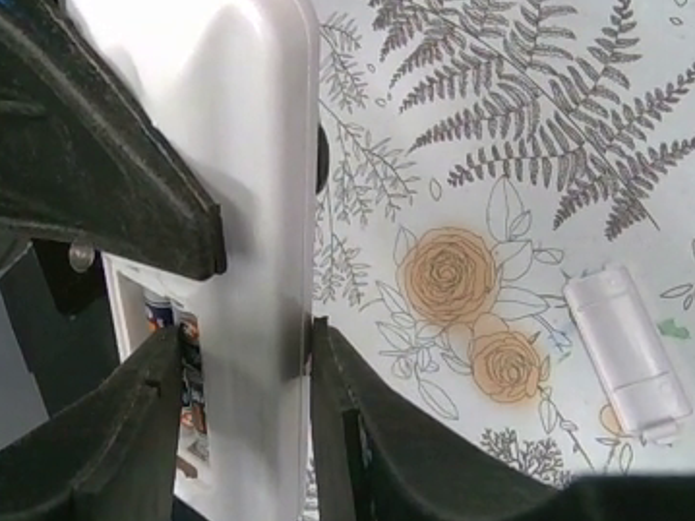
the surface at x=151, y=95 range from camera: 11.1 centimeters
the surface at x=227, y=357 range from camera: 13.9 centimeters
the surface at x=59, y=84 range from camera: 10.9 centimeters
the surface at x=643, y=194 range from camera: 27.9 centimeters
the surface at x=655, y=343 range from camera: 27.2 centimeters
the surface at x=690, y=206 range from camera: 27.1 centimeters
